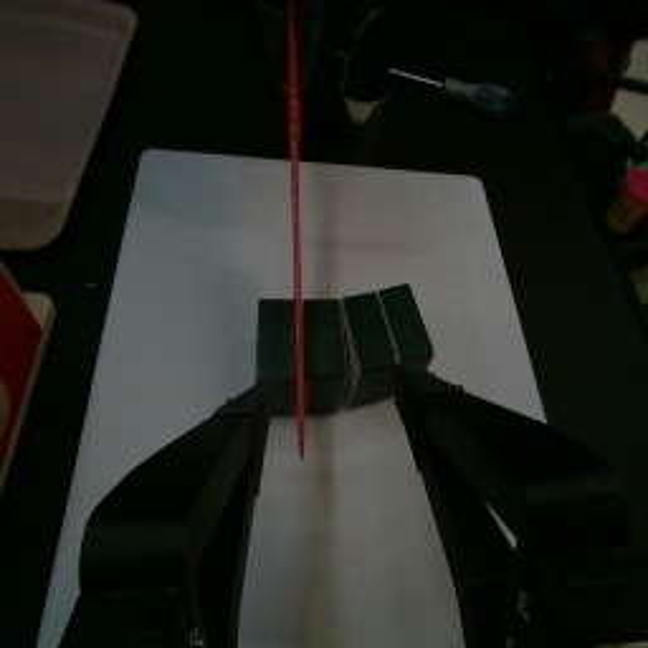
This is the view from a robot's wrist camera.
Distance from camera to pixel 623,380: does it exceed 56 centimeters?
nope
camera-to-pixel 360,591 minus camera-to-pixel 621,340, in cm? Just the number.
-8.4
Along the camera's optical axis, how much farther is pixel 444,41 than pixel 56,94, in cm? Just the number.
11.1
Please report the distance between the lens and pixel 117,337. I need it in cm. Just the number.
24.6
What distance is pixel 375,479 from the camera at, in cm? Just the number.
22.6
